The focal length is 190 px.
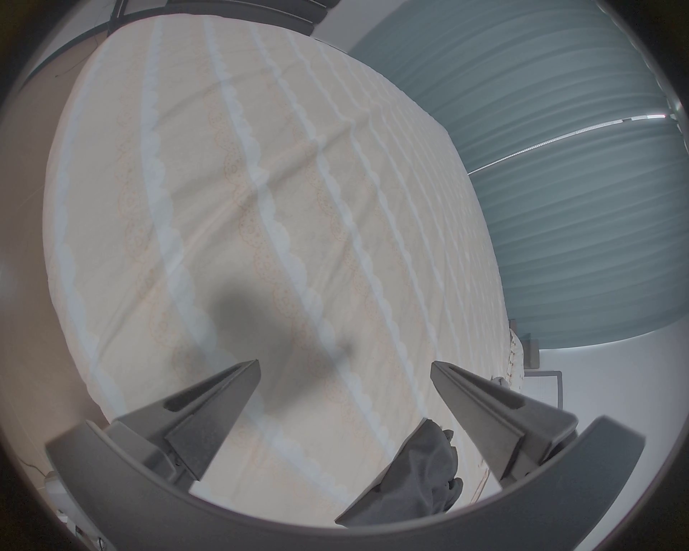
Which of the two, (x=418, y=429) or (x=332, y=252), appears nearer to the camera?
(x=332, y=252)

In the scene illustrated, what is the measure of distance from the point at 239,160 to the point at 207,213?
53 mm

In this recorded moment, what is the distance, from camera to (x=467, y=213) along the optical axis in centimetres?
58.1

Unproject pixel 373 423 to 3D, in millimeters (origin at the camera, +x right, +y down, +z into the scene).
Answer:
(31, 154, 162)

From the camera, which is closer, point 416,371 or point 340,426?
point 340,426

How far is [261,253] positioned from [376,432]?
209mm

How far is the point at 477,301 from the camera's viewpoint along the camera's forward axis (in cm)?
46.0

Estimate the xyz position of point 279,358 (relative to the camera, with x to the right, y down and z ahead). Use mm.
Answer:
(-45, 58, 121)

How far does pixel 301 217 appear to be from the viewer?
0.496 ft

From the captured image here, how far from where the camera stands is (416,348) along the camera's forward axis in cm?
22.6

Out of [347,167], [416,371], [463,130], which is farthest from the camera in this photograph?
[463,130]

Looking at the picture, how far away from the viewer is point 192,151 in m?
0.097

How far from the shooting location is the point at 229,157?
4.53 inches

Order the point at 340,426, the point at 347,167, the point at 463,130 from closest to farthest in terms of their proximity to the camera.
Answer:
the point at 340,426 < the point at 347,167 < the point at 463,130

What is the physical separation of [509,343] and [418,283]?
138.4 centimetres

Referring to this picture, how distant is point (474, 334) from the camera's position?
0.406m

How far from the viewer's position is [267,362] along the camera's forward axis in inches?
4.52

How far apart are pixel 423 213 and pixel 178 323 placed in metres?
0.349

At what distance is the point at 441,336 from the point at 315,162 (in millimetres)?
307

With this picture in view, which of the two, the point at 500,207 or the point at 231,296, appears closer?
the point at 231,296

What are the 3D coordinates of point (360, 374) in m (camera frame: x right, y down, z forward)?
(0.016, 0.092, 0.162)

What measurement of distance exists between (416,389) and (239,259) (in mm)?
253

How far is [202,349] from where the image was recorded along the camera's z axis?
0.091 m
